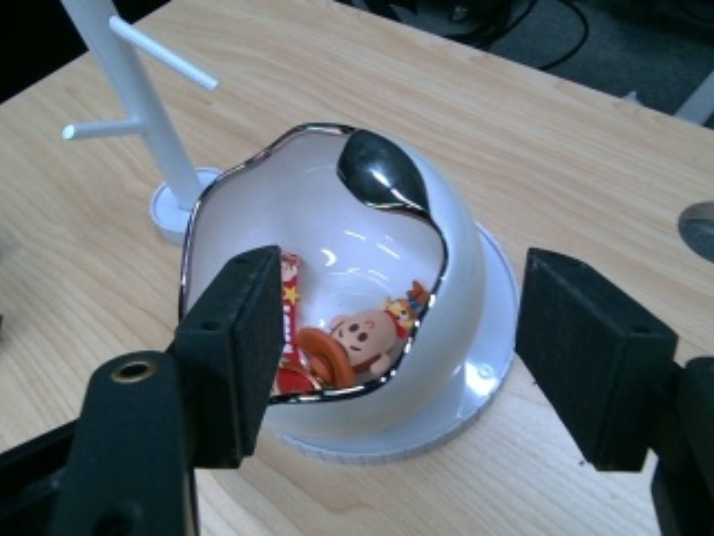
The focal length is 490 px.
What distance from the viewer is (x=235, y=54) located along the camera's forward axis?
0.446 m

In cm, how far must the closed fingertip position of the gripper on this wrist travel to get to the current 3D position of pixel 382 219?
13.0

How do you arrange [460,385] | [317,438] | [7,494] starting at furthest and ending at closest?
1. [460,385]
2. [317,438]
3. [7,494]

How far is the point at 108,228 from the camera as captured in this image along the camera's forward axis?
343 millimetres

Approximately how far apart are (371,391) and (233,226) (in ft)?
0.398

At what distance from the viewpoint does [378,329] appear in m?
0.227

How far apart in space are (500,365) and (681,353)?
95 millimetres

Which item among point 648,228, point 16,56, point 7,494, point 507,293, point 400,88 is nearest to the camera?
point 7,494

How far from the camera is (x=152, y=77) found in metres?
0.442

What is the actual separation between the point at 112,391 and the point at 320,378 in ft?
0.520

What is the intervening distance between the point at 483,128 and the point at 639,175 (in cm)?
10.9

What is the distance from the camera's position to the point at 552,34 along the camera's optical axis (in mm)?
1404

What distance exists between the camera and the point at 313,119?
0.383 meters

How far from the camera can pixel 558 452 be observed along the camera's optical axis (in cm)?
22.7

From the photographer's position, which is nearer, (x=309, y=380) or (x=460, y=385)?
(x=309, y=380)

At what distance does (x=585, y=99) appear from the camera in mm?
358

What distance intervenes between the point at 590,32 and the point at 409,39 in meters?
1.250

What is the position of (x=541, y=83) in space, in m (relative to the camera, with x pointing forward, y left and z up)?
(0.373, -0.143, 0.143)

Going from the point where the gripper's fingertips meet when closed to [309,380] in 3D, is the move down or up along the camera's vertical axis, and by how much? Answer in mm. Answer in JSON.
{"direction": "down", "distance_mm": 43}

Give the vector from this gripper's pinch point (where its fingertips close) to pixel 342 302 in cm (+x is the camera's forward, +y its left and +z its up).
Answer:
(14.8, 1.8, -1.2)

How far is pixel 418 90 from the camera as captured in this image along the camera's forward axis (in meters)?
0.387

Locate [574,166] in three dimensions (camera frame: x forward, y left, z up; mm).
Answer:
(323, -146, 68)

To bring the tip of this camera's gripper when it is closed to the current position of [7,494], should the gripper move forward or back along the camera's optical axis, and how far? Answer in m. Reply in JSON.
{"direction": "back", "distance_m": 0.049}

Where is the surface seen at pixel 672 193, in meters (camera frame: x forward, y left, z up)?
(0.302, -0.199, 0.047)

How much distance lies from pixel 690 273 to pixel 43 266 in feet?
1.336

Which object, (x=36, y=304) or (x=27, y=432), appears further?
(x=36, y=304)

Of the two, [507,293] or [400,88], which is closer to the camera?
[507,293]
